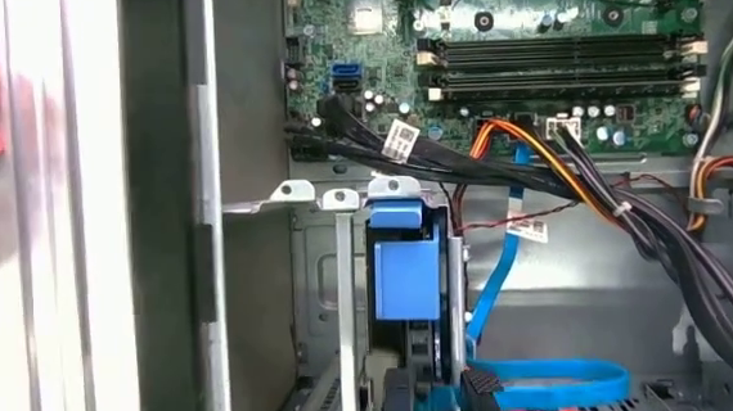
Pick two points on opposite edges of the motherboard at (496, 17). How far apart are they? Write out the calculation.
True size ~ 24.4 cm
Edges: (287, 15), (702, 19)
Apparent size = sqrt((702 - 287)**2 + (19 - 15)**2) = 415 px
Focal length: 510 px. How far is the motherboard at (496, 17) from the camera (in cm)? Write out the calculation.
Depth = focal length * true size / apparent size = 510 * 24.4 / 415 = 30.0 cm
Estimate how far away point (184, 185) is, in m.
0.157
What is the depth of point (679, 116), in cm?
29.6
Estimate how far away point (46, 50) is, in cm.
34.1
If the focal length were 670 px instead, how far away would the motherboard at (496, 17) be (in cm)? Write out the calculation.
Depth = focal length * true size / apparent size = 670 * 24.4 / 415 = 39.4 cm
